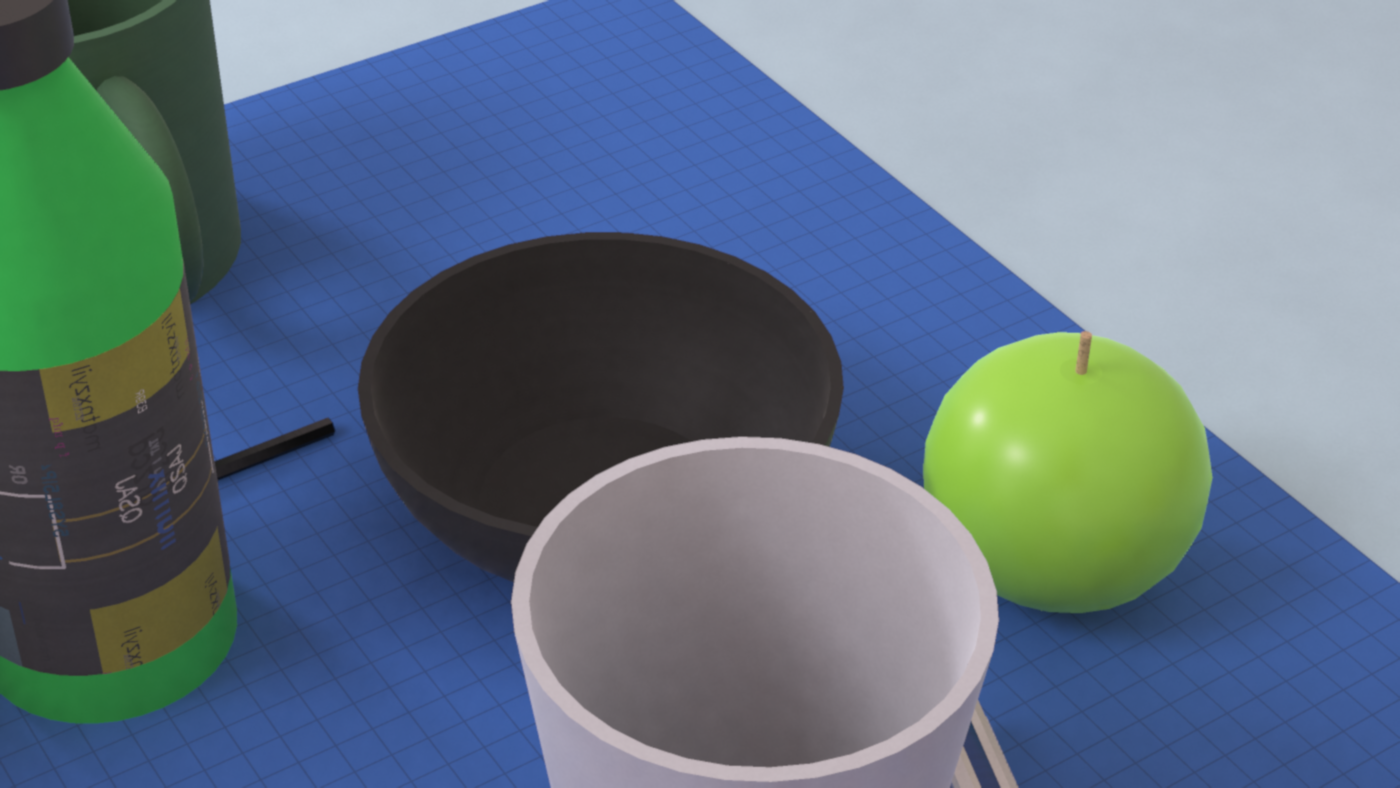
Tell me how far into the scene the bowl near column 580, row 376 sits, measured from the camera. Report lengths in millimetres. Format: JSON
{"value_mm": 598}
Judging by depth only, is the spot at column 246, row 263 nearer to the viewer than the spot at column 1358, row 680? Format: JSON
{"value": false}
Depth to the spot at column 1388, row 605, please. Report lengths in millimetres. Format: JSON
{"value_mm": 556}
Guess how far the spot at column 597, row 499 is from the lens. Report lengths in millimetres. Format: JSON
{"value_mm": 435}
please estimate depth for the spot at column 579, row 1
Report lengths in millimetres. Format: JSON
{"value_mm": 757}
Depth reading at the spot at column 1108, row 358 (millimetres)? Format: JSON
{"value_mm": 531}
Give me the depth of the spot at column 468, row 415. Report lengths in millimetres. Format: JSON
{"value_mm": 584}
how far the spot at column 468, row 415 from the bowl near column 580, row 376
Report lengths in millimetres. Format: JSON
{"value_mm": 31}
